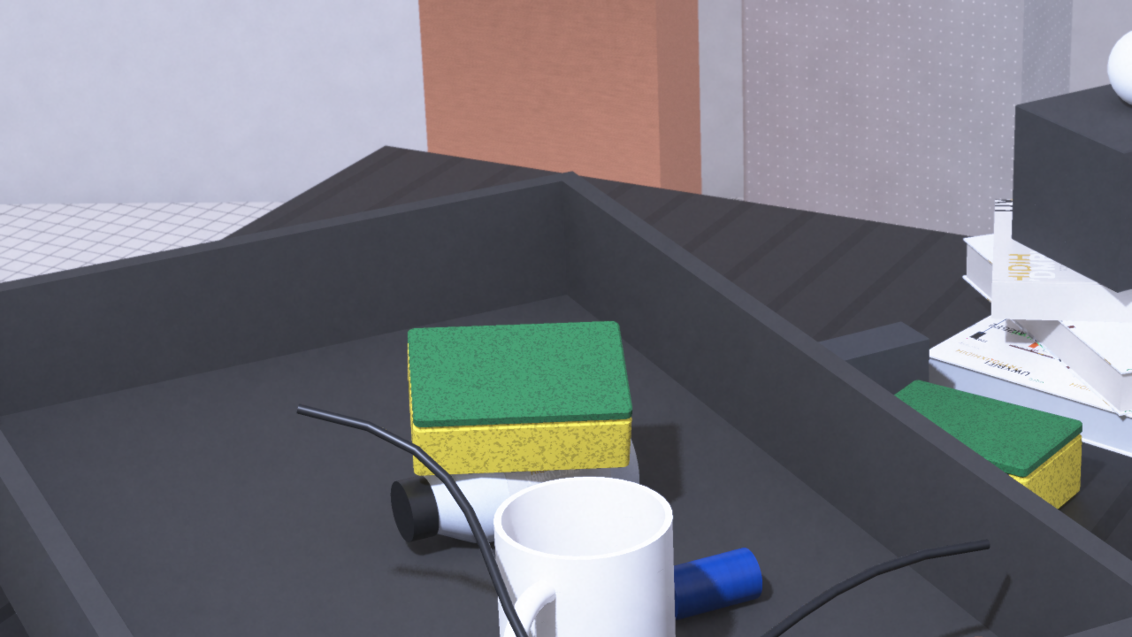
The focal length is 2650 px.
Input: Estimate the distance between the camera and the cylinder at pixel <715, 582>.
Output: 1.21 meters
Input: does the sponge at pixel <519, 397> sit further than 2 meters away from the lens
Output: no
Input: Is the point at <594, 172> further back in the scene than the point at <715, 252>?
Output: yes
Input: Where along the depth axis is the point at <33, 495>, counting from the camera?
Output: 1.20 meters
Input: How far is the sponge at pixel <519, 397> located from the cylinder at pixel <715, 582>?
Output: 0.13 meters
